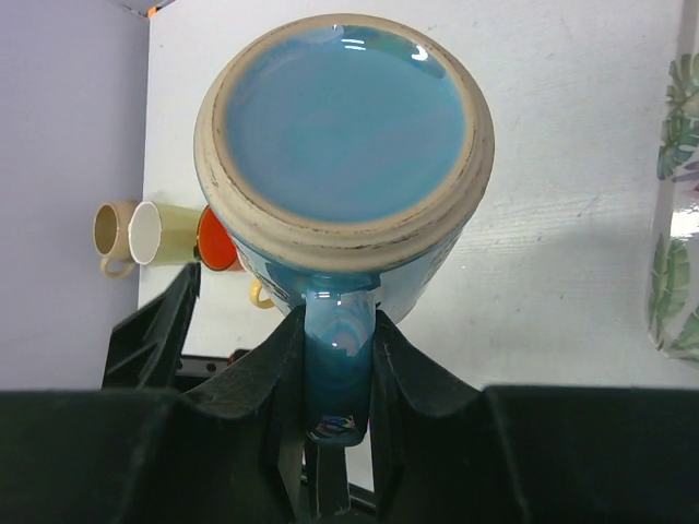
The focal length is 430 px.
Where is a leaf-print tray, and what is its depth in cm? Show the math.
Location: (673, 283)
Edge pixels: (672, 60), (672, 357)
Span in the image = 357 - 60 = 297 px
Real span: about 21.9 cm
Depth = focal length * real span / span in the image = 430 * 21.9 / 297 = 31.7 cm
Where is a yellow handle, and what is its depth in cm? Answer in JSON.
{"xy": [253, 297], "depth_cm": 44.8}
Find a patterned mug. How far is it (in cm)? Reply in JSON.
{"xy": [345, 142], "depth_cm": 11.1}
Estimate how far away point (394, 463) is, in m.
0.08
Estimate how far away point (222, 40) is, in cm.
65.3
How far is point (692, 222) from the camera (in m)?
0.30
